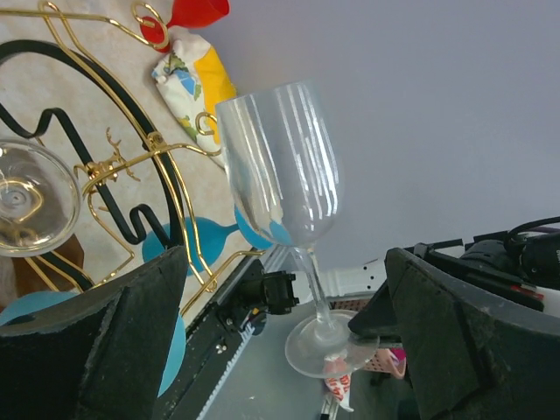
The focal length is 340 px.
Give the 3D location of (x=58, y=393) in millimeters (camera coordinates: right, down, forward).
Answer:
(-45, 37, 68)

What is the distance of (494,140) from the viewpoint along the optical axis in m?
0.734

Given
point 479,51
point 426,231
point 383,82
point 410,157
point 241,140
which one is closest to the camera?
point 241,140

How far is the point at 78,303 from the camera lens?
8.6cm

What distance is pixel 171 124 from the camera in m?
0.699

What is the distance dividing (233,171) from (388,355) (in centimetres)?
85.1

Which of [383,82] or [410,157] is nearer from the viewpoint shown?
[383,82]

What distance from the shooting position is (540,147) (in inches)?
27.83

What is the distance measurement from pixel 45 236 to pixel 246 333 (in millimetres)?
610

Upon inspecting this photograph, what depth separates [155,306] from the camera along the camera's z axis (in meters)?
0.114

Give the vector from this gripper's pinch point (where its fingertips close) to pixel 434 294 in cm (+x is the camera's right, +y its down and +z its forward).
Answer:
(4.3, 0.5, -5.0)

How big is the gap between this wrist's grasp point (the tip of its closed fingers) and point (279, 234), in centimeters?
4.0

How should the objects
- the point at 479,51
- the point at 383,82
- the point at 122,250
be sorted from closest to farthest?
the point at 122,250 < the point at 479,51 < the point at 383,82

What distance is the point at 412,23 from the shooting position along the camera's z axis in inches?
27.22

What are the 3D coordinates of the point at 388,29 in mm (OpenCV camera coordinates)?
(220, -381, 712)

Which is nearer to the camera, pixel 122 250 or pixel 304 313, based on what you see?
pixel 122 250

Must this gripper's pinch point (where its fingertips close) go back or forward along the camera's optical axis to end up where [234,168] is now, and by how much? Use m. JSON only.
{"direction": "forward", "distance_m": 0.038}

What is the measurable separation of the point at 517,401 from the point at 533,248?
28.5cm

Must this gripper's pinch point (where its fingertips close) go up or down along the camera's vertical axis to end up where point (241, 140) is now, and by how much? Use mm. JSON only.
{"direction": "up", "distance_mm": 56}

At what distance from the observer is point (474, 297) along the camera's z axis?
0.289 feet

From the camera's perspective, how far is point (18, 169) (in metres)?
0.200

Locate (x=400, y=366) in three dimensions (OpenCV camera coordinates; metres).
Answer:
(0.301, 0.403, 0.880)

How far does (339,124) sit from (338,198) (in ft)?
2.250

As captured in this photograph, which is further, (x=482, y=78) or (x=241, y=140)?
(x=482, y=78)

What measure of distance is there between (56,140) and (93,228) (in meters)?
0.138

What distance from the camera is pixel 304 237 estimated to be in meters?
0.191

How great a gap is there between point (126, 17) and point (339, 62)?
448 millimetres
